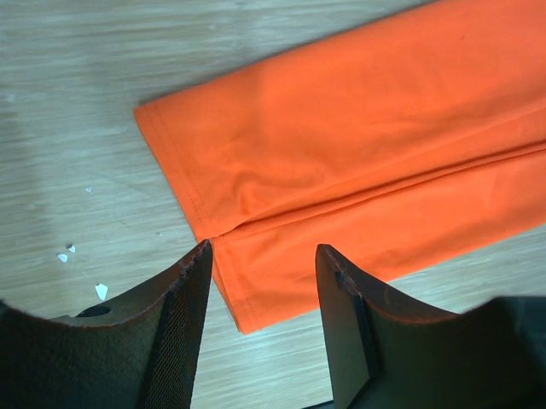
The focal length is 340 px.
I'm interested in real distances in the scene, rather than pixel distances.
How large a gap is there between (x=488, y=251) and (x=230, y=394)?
318mm

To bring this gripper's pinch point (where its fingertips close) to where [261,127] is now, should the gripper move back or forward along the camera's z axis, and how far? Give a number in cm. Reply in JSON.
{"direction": "forward", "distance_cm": 9.7}

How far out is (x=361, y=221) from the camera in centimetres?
29.4

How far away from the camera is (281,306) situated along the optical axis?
12.44 inches

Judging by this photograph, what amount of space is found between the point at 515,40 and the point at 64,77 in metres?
0.331

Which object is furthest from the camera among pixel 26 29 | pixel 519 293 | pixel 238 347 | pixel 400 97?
pixel 519 293

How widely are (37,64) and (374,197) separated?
25.9cm

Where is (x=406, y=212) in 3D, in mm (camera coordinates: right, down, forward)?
(120, 6, 303)

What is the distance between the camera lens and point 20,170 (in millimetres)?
225

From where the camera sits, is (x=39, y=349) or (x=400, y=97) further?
(x=400, y=97)

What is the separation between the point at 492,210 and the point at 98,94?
355mm

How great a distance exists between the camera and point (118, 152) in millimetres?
234

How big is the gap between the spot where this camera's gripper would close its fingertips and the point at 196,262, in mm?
42

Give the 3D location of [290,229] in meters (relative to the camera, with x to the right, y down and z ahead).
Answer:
(0.014, 0.019, 0.281)

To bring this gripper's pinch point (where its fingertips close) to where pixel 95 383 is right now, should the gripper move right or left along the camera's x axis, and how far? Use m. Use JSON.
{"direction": "left", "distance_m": 0.025}

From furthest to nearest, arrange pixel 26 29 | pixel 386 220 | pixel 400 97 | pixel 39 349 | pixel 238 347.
1. pixel 238 347
2. pixel 386 220
3. pixel 400 97
4. pixel 26 29
5. pixel 39 349

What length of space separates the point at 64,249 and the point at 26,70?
0.418ft

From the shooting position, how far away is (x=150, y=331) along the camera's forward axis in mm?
68

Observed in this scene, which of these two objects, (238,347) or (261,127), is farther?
(238,347)

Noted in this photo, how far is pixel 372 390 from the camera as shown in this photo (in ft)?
0.242

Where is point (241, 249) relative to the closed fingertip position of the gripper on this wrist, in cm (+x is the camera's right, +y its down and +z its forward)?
(-2.4, 1.7, 12.9)

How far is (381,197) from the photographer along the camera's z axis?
0.288m

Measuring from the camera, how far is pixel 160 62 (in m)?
0.216

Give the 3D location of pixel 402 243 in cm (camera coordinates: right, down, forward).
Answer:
(12.1, 3.5, 31.4)

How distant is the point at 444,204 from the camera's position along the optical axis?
0.310 meters

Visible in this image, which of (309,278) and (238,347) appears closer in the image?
(309,278)

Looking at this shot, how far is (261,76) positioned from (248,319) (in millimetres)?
208
